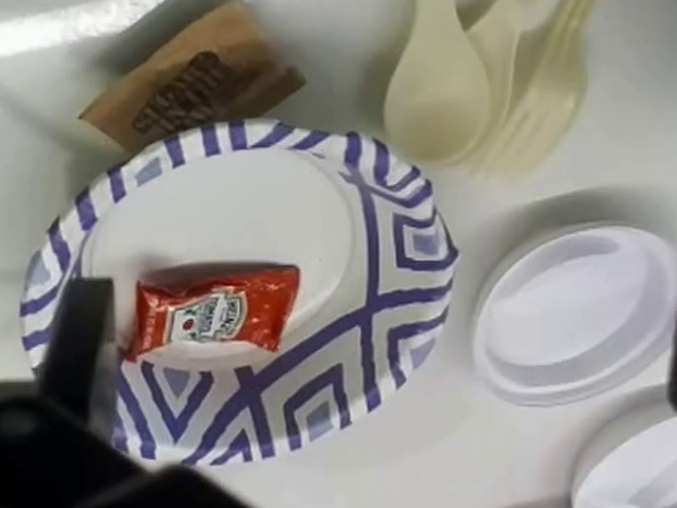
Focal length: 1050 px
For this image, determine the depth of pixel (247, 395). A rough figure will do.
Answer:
approximately 0.43 metres
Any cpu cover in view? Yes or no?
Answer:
no
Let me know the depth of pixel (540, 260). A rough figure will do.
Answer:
approximately 0.44 metres
